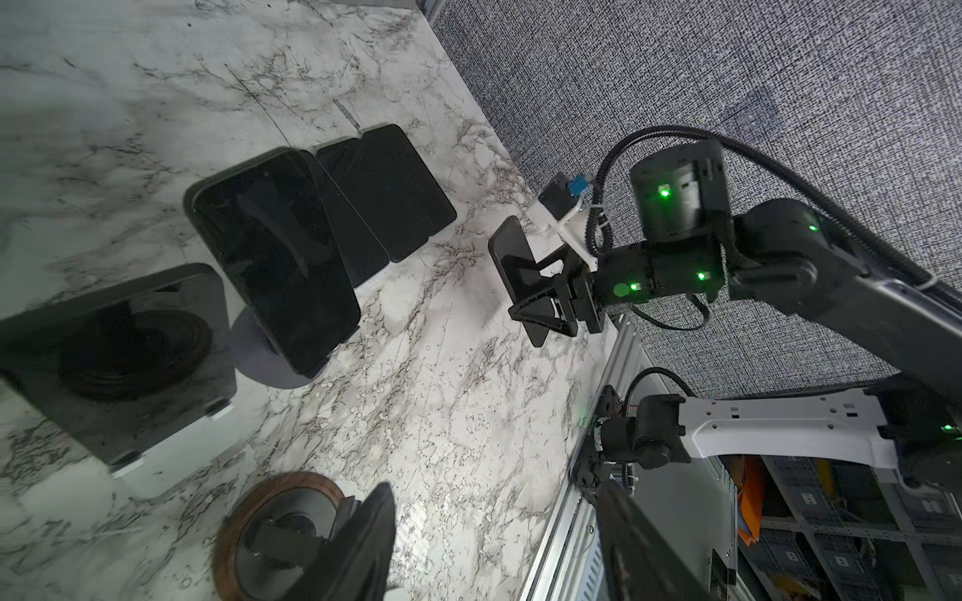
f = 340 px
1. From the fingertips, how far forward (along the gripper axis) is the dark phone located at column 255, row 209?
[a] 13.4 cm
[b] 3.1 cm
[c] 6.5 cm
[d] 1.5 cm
a
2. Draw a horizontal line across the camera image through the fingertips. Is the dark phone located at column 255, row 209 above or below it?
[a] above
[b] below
a
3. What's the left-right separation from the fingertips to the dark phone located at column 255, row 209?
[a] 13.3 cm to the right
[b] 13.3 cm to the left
b
